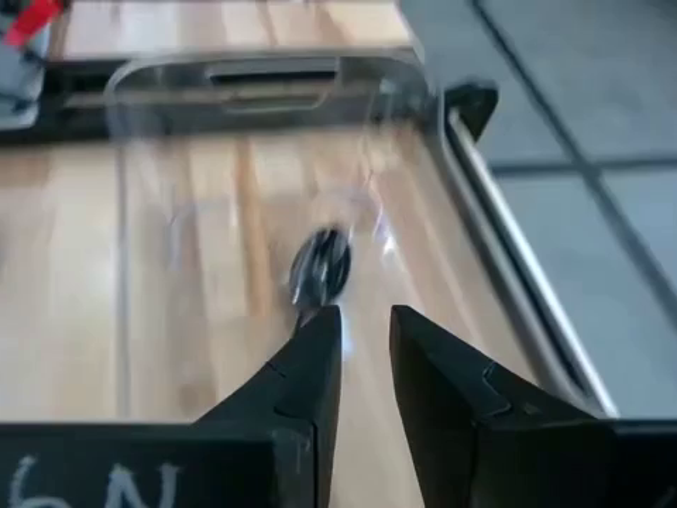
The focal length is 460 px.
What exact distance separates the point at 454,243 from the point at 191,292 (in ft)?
0.585

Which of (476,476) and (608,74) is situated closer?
(476,476)

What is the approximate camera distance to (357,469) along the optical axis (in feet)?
0.765

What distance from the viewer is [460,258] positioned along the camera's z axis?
31.4cm

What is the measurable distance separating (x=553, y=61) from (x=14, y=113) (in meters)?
2.250

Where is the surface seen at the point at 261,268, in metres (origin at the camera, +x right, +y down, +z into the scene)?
(-0.048, 0.009, 0.288)

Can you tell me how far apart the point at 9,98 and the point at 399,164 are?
10.89 inches

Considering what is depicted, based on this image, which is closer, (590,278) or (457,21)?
(590,278)

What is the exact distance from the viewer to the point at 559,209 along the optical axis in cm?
154.8

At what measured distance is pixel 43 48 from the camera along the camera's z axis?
336 mm

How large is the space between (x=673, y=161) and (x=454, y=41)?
39.65 inches

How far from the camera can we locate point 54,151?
1.030 feet

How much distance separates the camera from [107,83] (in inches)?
13.00

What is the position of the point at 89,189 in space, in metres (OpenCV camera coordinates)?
(-0.166, -0.043, 0.301)

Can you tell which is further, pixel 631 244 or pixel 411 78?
pixel 631 244

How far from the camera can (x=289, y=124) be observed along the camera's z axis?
35.3cm

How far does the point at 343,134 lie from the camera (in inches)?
14.32
